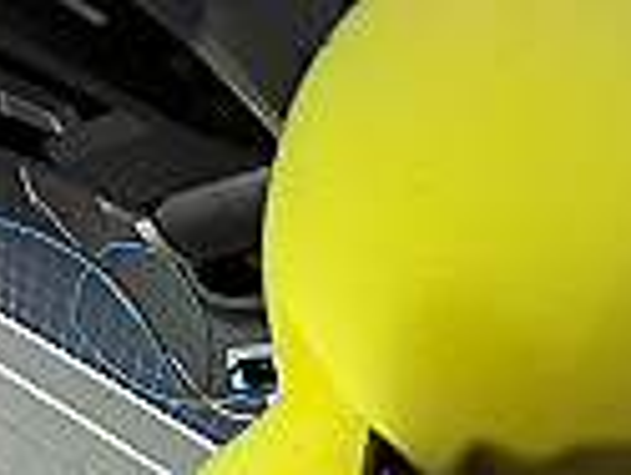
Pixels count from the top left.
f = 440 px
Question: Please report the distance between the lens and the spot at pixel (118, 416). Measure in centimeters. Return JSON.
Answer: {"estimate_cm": 97.9}

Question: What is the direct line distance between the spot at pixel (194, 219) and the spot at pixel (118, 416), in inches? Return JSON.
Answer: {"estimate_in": 33.0}

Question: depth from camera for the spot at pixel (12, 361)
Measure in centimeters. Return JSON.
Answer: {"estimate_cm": 104.2}

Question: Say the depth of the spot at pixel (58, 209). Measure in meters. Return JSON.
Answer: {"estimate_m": 0.508}

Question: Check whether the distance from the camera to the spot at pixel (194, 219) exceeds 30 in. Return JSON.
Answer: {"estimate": false}

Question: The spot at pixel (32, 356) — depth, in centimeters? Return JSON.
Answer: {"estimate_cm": 106.8}

